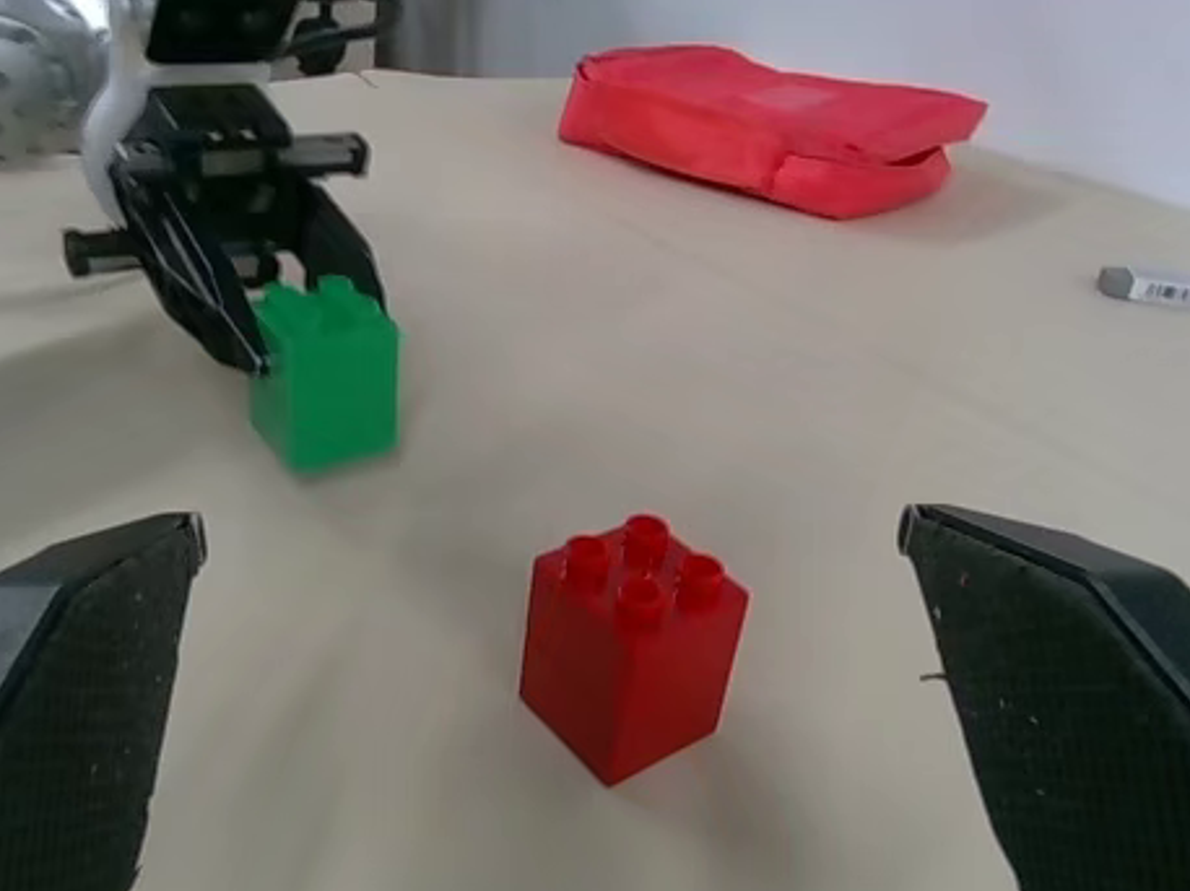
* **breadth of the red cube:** 0.050 m
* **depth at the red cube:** 0.189 m
